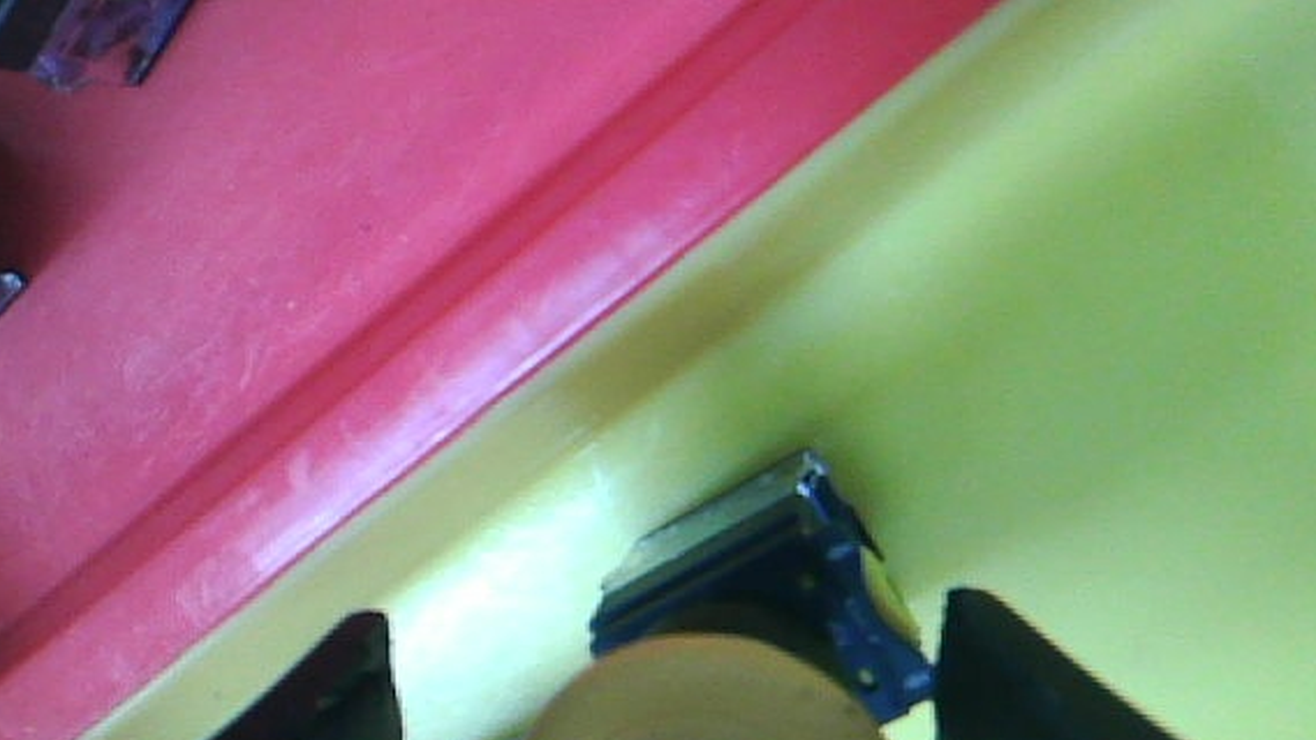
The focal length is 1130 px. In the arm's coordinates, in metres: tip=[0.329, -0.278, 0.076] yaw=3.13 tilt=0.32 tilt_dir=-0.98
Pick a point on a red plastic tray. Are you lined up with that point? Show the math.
Red plastic tray: at (468, 86)
Spot straight below the gripper: (681, 687)
Gap right in the image: about -0.038 m
Gap up in the image: about 0.071 m
Image right, in the arm's axes = (cos(yaw), sin(yaw)) = (cos(3.13), sin(3.13)) = (-1.000, 0.012)
Image up, in the arm's axes = (-sin(yaw), cos(yaw)) = (-0.012, -1.000)
Move = gap right * image right + gap up * image up = -0.038 * (-1.000, 0.012) + 0.071 * (-0.012, -1.000) = (0.037, -0.071) m
Target = tip + move = (0.329, -0.278) + (0.037, -0.071) = (0.366, -0.349) m
Distance to move = sqrt(0.037^2 + (-0.071)^2) = 0.080 m
Lined up (within 0.02 m)? 0.080 >= 0.02, so no
